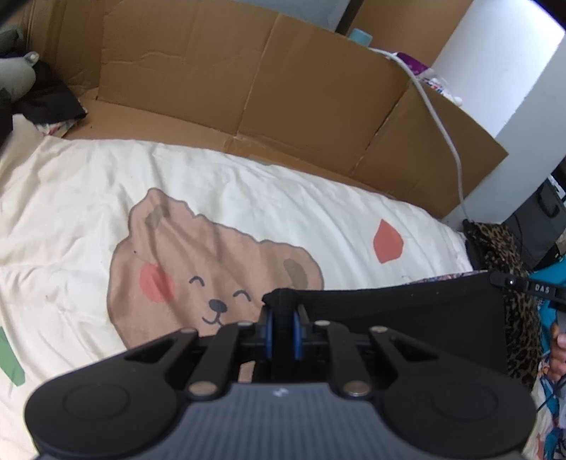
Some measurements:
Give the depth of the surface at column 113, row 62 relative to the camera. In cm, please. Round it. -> 29 centimetres
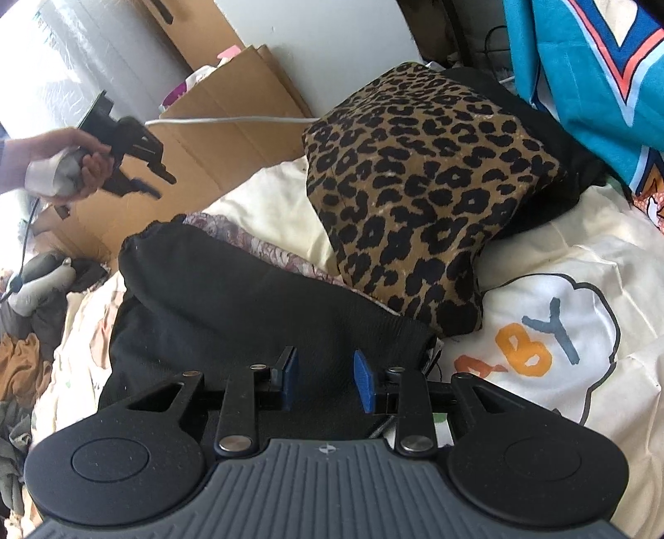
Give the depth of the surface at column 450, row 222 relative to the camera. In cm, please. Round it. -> 20 centimetres
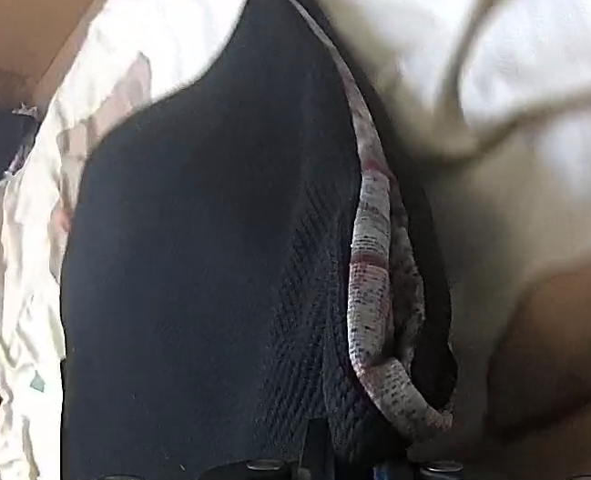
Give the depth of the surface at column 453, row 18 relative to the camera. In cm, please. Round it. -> 22 centimetres
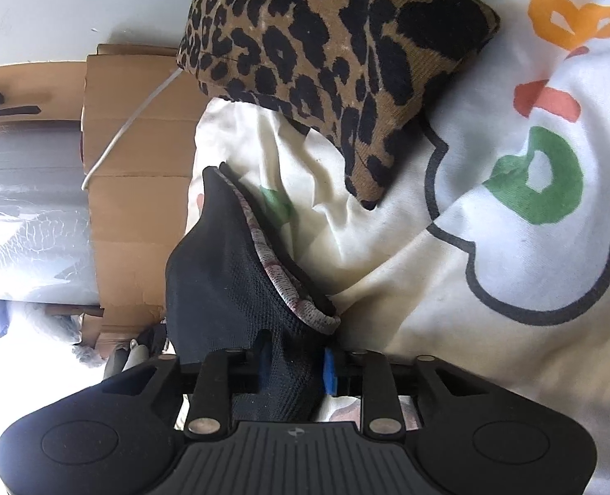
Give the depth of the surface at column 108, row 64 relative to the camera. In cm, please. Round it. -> 31 centimetres
